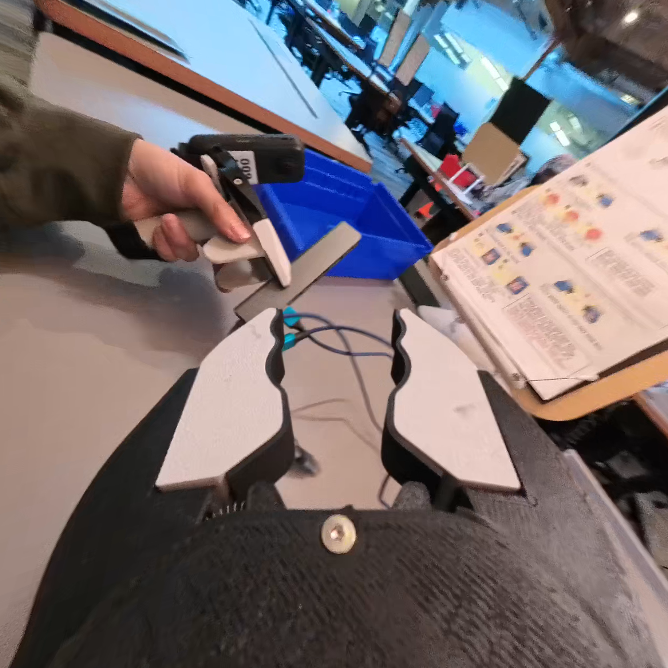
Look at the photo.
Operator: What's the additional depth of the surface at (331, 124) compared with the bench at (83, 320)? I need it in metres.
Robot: 0.687 m
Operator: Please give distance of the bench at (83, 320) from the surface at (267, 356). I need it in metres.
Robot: 0.251 m
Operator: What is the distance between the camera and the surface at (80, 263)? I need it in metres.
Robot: 0.283 m
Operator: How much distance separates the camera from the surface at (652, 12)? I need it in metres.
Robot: 3.961 m
